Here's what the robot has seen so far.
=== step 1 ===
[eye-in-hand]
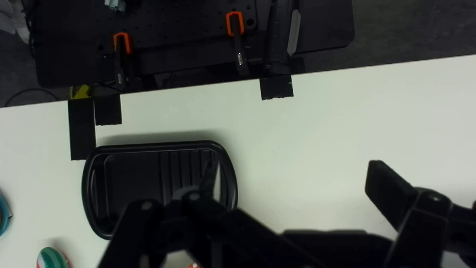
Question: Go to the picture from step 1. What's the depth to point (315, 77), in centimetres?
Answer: Approximately 43.7cm.

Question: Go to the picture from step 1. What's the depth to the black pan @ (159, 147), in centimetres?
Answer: Roughly 45.0cm from the viewpoint.

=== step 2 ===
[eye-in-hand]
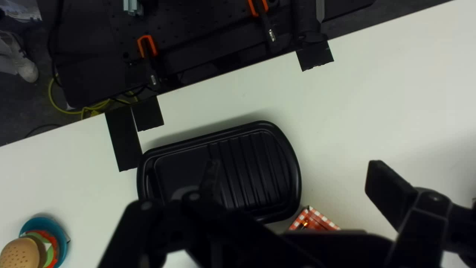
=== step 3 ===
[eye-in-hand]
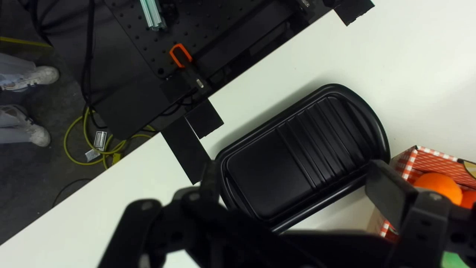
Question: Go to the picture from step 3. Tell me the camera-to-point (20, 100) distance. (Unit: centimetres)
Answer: 161.6cm or so.

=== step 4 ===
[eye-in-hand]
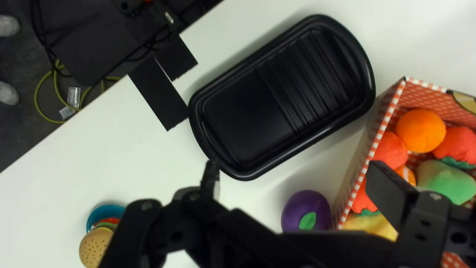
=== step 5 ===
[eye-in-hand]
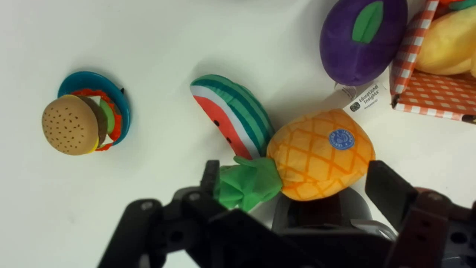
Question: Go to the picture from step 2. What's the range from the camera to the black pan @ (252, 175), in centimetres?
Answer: Roughly 44.7cm from the viewpoint.

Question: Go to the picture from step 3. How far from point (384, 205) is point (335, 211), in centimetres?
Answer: 31.6cm or so.

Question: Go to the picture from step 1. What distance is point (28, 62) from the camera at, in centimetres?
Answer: 160.2cm or so.

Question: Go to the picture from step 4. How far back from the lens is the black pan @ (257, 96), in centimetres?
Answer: Depth: 41.1cm.

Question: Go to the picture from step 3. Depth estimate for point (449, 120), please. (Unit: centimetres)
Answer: Depth: 41.3cm.

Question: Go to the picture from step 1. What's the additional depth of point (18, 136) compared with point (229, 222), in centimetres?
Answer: Close to 41.4cm.

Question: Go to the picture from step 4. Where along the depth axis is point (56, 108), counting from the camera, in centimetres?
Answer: Point (56, 108) sits about 149.5cm away.

